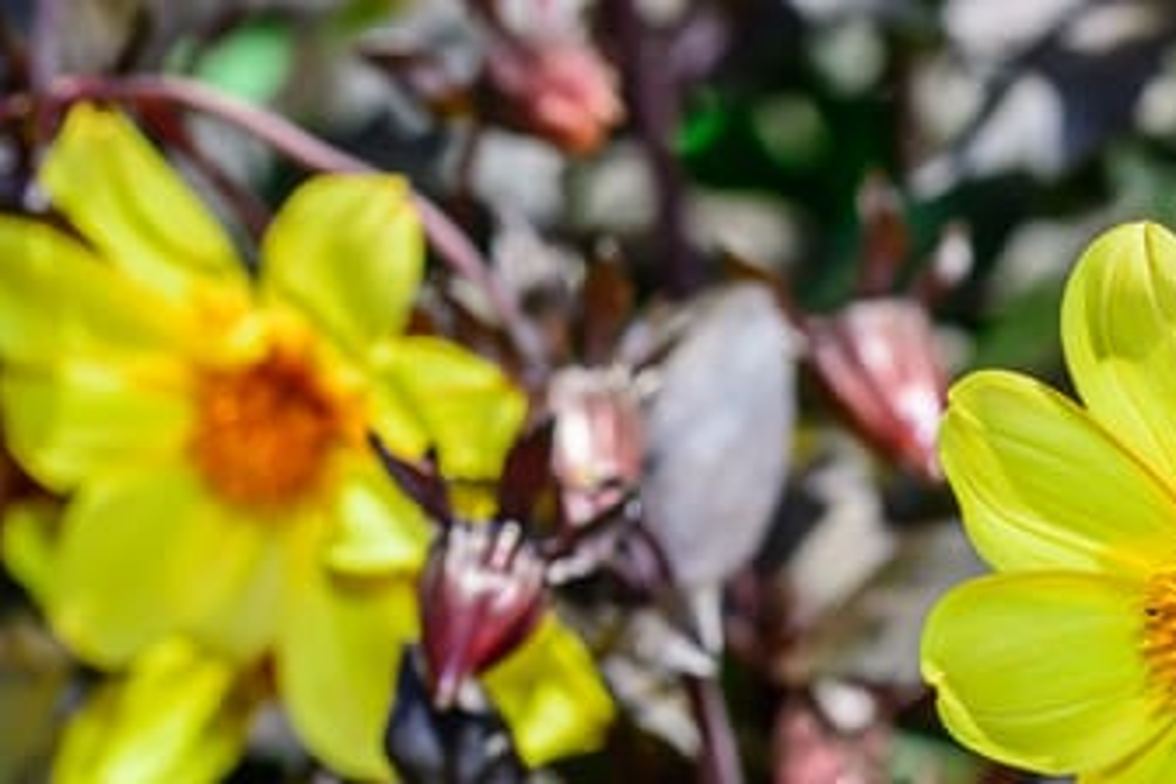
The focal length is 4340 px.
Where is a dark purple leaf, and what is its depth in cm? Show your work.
Pixel: (719, 435)
Edge pixels: (694, 586), (747, 285)
Size in the image = √((747 − 694)² + (586 − 285)²) = 306 px
Real size ≈ 4.0 cm
Depth = focal length × real size ÷ size in the image = 4340 × 4.0 ÷ 306 = 56.7 cm
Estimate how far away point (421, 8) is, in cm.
69.2
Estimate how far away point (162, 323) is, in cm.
58.6
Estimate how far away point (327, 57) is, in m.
0.69
